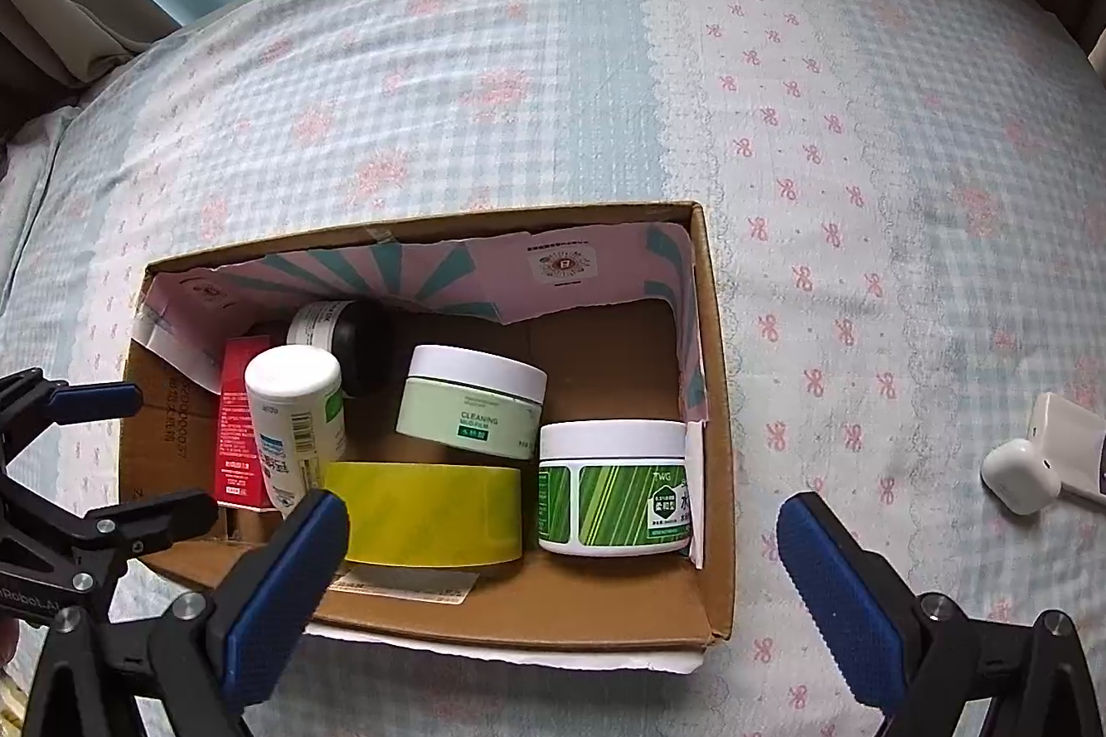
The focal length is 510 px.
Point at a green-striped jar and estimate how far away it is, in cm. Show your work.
Location: (613, 487)
Edges: (617, 419), (617, 556)
Apparent size = 556 - 419 = 137 px
True size ≈ 5.6 cm
Distance = focal length × true size / apparent size = 510 × 5.6 / 137 = 20.8 cm
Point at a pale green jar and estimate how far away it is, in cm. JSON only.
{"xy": [472, 400], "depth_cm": 21.9}
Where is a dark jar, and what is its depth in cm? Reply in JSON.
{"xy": [344, 337], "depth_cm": 25.4}
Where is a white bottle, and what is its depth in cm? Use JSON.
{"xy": [296, 420], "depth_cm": 21.1}
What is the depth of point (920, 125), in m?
0.285
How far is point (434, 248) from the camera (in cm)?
21.7
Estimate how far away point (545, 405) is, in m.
0.276
